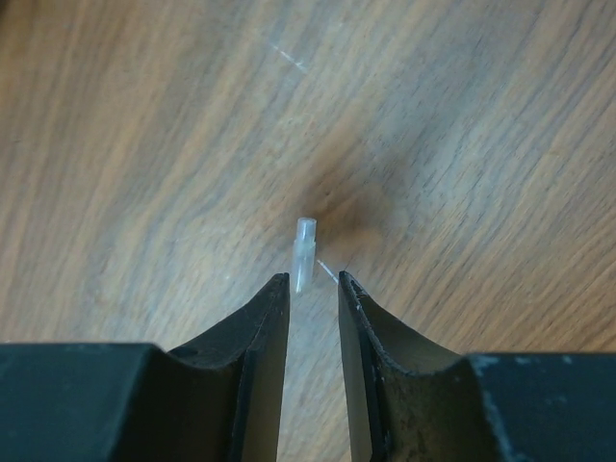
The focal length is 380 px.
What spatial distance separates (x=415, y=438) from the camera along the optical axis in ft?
0.16

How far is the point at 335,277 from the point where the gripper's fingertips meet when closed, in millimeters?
28

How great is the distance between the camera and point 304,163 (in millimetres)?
161

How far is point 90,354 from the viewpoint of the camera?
34 mm

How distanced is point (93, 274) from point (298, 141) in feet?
0.40

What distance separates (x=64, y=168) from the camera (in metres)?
0.17

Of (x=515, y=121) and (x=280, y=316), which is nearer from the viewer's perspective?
(x=280, y=316)

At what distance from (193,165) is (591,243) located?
176mm

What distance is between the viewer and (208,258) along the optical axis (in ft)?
0.58

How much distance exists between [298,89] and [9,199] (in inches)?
5.72

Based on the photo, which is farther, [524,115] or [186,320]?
[186,320]

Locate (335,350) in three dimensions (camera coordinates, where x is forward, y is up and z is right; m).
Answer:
(0.188, -0.057, 0.010)

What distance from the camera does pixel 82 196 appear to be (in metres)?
0.17

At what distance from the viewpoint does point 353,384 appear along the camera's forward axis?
0.09 metres

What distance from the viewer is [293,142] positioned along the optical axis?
15.8 centimetres

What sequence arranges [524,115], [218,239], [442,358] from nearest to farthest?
1. [442,358]
2. [524,115]
3. [218,239]

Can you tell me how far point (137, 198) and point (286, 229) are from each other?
6.9 cm

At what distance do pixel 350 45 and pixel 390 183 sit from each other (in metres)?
0.06

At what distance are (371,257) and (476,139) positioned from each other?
6.6 centimetres

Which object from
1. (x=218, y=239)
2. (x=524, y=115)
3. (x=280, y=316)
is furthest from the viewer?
(x=218, y=239)

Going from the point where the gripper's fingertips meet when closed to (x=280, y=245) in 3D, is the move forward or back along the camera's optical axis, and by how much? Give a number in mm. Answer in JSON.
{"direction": "forward", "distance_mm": 23}

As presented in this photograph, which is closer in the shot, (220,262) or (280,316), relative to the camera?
(280,316)

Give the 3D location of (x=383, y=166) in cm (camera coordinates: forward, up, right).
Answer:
(15.9, 2.9, 2.8)

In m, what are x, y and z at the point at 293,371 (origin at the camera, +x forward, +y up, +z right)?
(0.194, -0.069, -0.012)

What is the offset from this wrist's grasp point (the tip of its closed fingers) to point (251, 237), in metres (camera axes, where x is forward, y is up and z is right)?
(0.023, 0.018, -0.028)

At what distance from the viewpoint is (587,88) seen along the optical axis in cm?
14.4

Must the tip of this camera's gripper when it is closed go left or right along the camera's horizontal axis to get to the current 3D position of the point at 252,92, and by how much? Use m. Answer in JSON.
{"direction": "left", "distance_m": 0.024}
